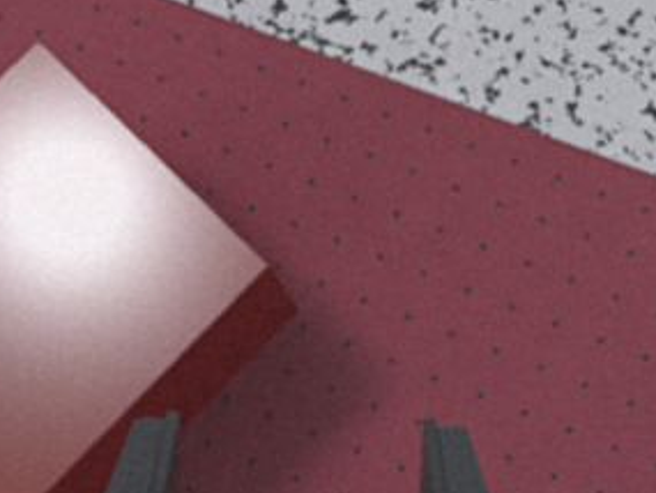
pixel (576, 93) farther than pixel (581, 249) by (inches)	31
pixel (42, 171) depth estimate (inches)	8
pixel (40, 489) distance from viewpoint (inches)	8
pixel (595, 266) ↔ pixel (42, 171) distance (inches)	5
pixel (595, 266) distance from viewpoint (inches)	11
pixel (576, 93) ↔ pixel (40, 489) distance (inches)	36
